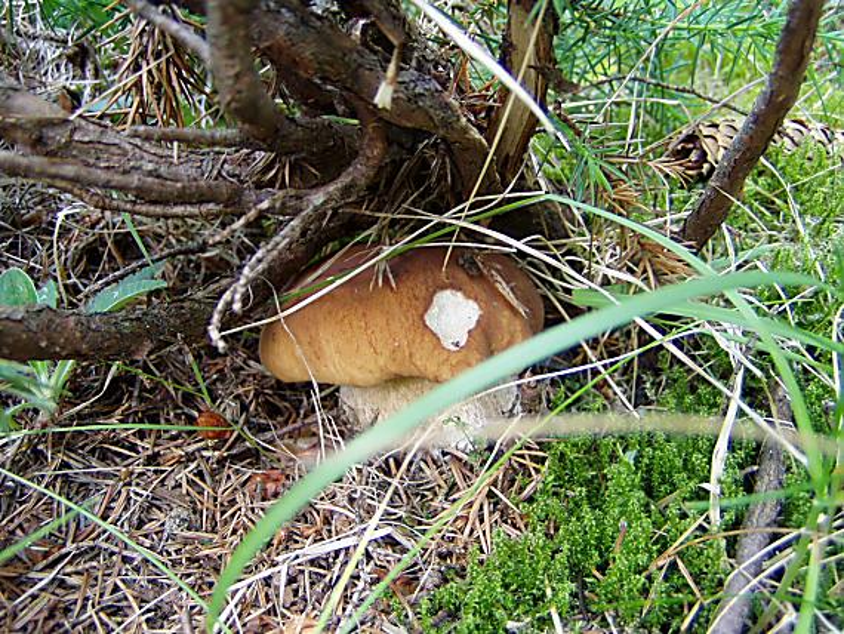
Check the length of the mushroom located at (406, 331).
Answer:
0.107 m
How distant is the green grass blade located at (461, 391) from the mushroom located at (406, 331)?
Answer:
0.123 m
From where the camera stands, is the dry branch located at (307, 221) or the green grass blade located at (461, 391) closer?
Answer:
The green grass blade
